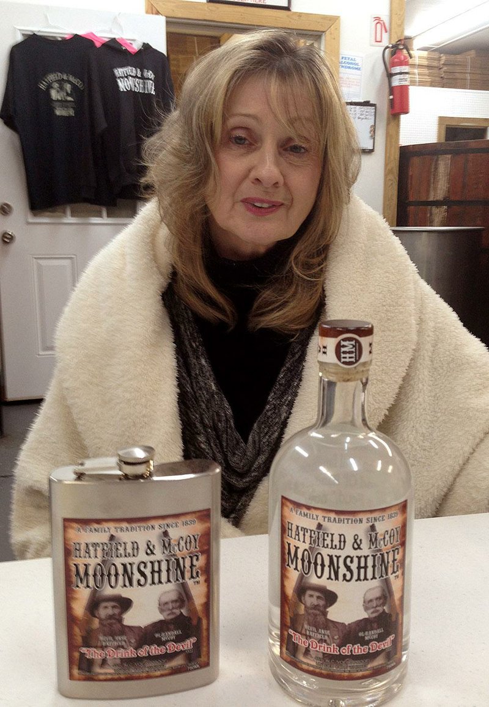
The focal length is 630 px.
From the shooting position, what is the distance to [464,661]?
0.46m

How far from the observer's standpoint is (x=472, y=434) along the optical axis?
2.93 feet

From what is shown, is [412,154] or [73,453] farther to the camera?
[412,154]

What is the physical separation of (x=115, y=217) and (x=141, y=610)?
3047mm

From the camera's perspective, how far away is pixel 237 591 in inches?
21.7

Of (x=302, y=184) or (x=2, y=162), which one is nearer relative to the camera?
(x=302, y=184)

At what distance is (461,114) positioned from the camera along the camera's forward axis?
19.2 feet

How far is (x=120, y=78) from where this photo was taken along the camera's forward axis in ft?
9.93

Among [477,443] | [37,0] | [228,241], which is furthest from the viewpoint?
[37,0]

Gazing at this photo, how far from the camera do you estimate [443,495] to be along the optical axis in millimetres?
916

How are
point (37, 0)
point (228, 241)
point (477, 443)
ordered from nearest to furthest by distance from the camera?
1. point (477, 443)
2. point (228, 241)
3. point (37, 0)

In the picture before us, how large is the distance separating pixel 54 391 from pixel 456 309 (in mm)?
2292

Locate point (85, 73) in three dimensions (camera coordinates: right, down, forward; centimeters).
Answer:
(-75, -132, 299)

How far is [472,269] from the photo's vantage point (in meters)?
2.86

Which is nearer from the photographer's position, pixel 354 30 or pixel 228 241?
pixel 228 241

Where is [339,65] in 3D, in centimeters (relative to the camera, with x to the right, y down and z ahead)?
(50, -151, 332)

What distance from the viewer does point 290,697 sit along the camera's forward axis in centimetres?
42

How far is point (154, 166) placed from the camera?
40.6 inches

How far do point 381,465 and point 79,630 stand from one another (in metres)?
0.22

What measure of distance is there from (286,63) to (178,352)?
0.45 meters

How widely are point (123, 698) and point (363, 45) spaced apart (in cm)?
357

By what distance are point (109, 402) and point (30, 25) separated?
272 centimetres

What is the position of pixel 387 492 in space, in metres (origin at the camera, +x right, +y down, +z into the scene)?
(0.09, 0.09, 0.40)
